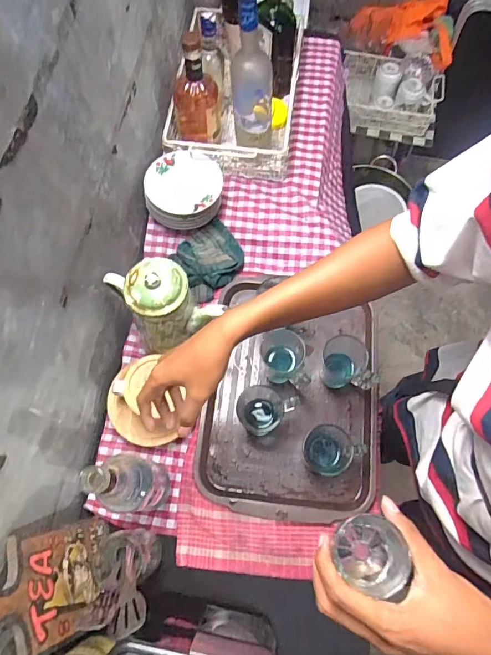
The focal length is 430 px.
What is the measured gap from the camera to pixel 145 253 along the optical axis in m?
0.876

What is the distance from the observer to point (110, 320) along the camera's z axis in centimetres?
76.2

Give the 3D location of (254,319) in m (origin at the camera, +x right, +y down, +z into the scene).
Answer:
(0.009, -0.008, 0.441)

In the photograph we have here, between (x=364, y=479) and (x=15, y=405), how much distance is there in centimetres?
54.5

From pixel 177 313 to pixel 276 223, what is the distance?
34.0 cm

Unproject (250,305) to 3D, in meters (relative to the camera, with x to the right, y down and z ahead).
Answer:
(0.005, -0.023, 0.442)

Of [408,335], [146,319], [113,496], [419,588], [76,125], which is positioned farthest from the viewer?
[408,335]

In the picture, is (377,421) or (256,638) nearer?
(256,638)

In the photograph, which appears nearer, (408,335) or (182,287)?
(182,287)

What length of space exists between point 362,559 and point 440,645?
0.081 meters

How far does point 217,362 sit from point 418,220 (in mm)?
241

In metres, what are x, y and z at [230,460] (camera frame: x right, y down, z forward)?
(-0.026, 0.228, 0.735)

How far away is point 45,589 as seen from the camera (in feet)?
1.763

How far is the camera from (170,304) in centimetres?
63.5

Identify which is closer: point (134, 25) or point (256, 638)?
point (256, 638)

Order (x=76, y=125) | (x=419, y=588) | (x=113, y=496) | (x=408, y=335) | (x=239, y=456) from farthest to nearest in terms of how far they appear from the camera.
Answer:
(x=408, y=335) → (x=239, y=456) → (x=76, y=125) → (x=113, y=496) → (x=419, y=588)

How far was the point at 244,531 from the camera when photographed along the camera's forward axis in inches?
27.27

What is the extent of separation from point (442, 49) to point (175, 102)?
1162 mm

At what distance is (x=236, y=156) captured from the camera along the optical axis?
0.853m

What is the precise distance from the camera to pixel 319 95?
102.1 centimetres

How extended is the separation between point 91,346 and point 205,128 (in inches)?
21.29

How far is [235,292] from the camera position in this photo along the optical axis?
2.783ft

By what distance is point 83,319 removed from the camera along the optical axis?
2.188ft
